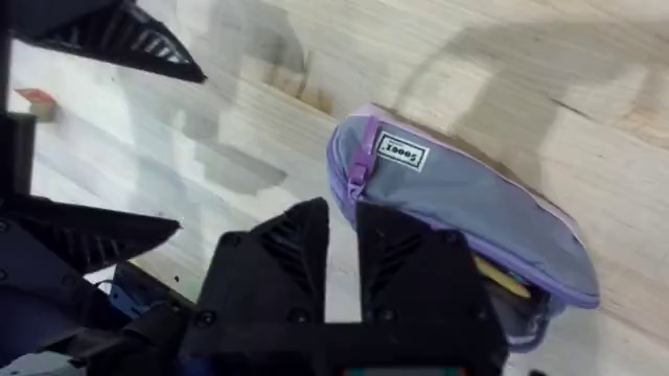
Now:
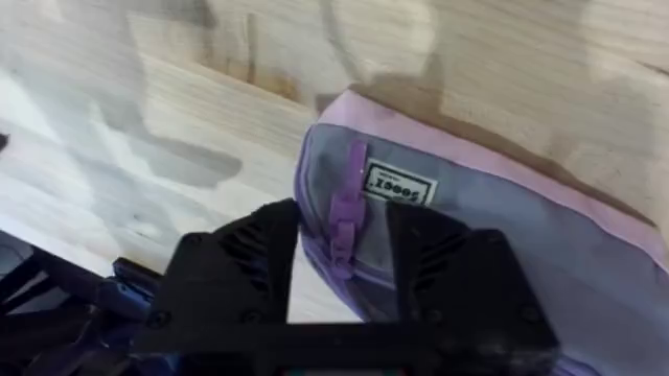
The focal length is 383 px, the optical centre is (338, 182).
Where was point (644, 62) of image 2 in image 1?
[552, 98]
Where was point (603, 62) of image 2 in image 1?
[529, 96]
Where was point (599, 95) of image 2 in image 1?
[529, 118]
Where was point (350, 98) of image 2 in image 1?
[370, 106]
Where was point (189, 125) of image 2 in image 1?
[241, 130]
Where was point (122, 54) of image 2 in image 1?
[209, 73]
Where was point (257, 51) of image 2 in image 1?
[309, 77]
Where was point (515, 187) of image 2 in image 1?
[477, 165]
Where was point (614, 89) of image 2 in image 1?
[537, 115]
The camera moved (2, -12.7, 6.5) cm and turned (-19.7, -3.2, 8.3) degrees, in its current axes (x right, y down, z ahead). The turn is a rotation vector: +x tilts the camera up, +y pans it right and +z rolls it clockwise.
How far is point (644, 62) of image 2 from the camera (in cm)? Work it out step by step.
Same point in image 1: (552, 98)
Lens distortion: small
Corrected for the turn = (552, 98) rotated by (19.7, 3.2, -8.3) degrees = (593, -105)
Shift in y = -105 − 62 = -167 px
Pixels from centre = -105 − 182 = -287 px
Depth = (focal length × move down − pixels from centre × move ahead) ÷ shift = (383 × (-12.7) − (-287) × 6.5) ÷ (-167) = (-4864.1 − (-1865.5)) ÷ (-167) = -2998.6 ÷ (-167) = 18.0 cm
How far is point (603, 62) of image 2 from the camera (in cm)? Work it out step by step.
Same point in image 1: (529, 96)
Lens distortion: small
Corrected for the turn = (529, 96) rotated by (19.7, 3.2, -8.3) degrees = (565, -103)
Shift in y = -103 − 62 = -165 px
Pixels from centre = -103 − 182 = -285 px
Depth = (focal length × move down − pixels from centre × move ahead) ÷ shift = (383 × (-12.7) − (-285) × 6.5) ÷ (-165) = (-4864.1 − (-1852.5)) ÷ (-165) = -3011.6 ÷ (-165) = 18.3 cm
